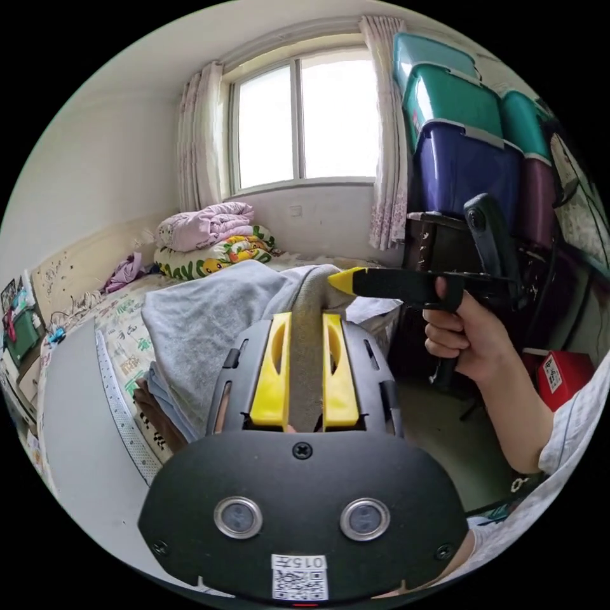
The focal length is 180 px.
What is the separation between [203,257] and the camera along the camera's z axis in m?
1.09

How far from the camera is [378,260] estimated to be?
1338 mm

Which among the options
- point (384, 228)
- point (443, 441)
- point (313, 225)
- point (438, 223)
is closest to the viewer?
point (438, 223)

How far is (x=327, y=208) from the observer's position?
4.356 ft

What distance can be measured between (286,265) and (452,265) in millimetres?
1098

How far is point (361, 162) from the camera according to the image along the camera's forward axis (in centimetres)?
117.5

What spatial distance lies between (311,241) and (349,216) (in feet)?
1.33

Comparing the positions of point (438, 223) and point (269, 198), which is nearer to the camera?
point (438, 223)

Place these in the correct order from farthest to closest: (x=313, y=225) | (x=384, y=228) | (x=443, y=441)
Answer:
(x=313, y=225) > (x=384, y=228) > (x=443, y=441)

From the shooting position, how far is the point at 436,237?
0.54 m

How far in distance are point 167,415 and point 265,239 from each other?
1.59m

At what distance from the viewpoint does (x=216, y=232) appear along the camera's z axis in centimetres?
108.6

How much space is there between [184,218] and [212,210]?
0.38m

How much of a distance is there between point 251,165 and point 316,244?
1253mm

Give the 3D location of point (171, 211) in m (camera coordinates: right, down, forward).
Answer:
(-1.827, -1.336, 1.767)

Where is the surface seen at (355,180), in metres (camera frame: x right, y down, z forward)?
(0.381, -1.011, 1.146)

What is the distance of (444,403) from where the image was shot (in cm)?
87.7

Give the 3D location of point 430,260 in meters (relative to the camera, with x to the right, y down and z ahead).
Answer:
(0.494, -0.199, 0.593)

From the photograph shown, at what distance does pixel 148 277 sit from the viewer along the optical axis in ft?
4.48

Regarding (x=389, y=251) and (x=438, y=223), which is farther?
(x=389, y=251)

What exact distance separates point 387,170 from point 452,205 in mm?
611

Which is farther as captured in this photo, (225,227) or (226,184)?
(226,184)

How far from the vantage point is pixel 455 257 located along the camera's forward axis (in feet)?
1.74
